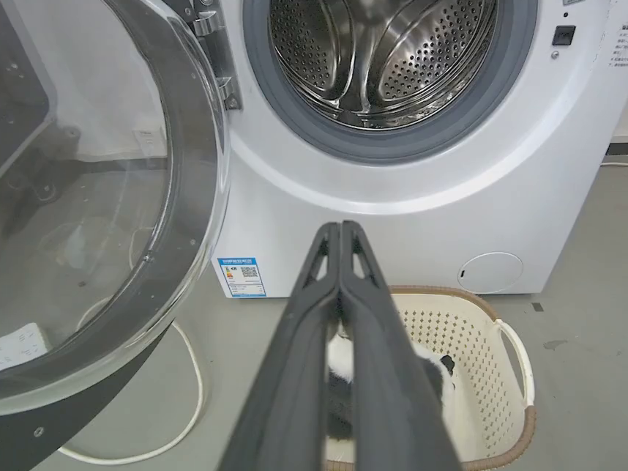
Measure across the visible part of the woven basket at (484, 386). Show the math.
True size ≈ 22.8 cm
Edge pixels: (444, 288), (515, 459)
Size in pixels = √((515 − 444)² + (459 − 288)²) = 185 px
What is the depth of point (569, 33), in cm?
40.2
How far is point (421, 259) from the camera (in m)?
0.609
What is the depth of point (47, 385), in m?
0.212
